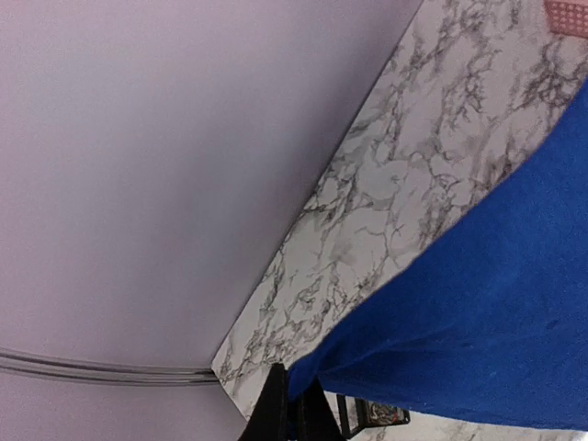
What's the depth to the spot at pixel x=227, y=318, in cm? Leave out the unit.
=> 62.6
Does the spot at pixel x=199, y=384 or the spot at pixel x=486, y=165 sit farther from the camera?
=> spot at pixel x=199, y=384
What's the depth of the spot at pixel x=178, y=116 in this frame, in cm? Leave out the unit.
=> 39.7
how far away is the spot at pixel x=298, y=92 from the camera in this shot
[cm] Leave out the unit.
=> 49.8
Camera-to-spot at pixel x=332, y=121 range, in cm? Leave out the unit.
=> 57.1
